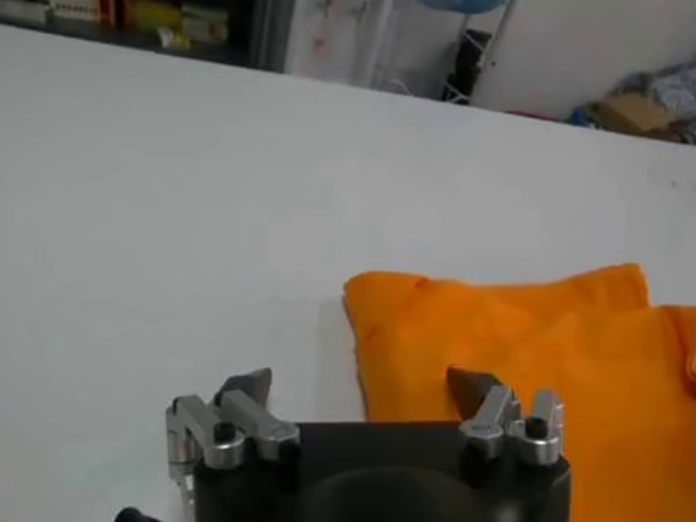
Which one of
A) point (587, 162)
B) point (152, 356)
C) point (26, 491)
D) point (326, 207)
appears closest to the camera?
point (26, 491)

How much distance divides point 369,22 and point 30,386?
145.9 cm

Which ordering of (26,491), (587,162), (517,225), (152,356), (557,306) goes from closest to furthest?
(26,491)
(152,356)
(557,306)
(517,225)
(587,162)

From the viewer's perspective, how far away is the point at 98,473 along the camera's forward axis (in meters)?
0.187

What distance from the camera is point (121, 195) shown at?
0.322 meters

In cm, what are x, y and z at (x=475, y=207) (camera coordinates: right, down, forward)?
(11.9, -5.0, 44.3)

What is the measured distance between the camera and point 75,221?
0.955ft

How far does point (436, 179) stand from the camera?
466 millimetres

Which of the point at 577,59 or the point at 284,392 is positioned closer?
the point at 284,392

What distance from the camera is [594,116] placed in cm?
219.7

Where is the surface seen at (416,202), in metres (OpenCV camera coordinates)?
(0.061, -0.051, 0.421)

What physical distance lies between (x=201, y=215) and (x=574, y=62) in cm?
226.8

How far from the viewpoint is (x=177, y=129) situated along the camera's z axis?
0.408 meters

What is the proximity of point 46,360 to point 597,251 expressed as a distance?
0.441m

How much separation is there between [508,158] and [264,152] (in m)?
0.296

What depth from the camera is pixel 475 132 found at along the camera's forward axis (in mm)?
591

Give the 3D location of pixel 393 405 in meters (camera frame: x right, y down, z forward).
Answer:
(0.024, 0.075, 0.244)

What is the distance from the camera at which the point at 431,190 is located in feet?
1.467

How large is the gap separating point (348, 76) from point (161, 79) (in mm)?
1159

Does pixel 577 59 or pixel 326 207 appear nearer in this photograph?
pixel 326 207

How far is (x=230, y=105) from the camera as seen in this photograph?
46.7 centimetres

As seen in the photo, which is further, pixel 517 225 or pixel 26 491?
pixel 517 225

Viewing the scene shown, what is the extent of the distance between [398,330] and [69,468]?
0.557 feet
